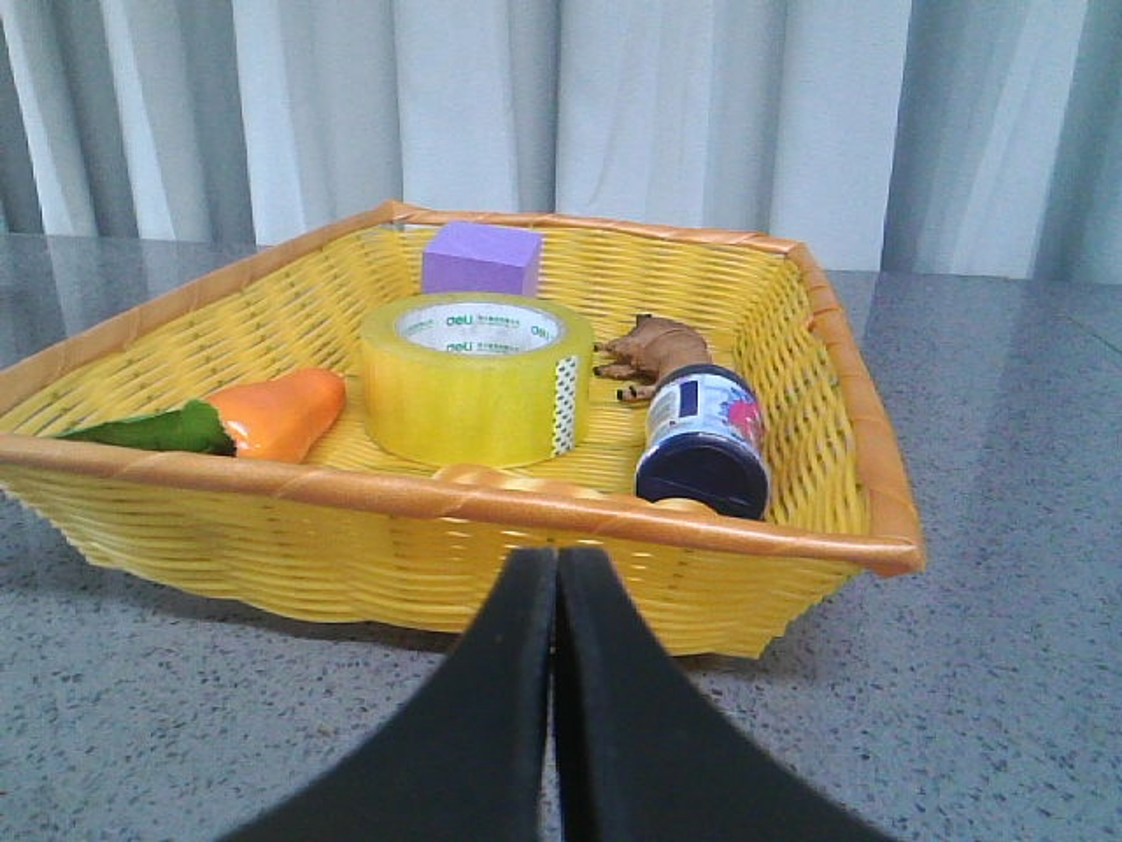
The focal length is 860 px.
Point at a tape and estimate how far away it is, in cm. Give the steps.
Location: (474, 376)
Opposite edges: (363, 379), (588, 379)
Apparent size = 588 - 363 = 225 px
Actual size ≈ 10.1 cm
Depth = focal length * actual size / apparent size = 860 * 10.1 / 225 = 38.6 cm
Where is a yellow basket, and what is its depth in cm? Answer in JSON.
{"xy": [353, 534], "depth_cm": 24.0}
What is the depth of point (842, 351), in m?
0.358
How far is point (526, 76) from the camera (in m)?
0.703
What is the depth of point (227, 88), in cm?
71.8
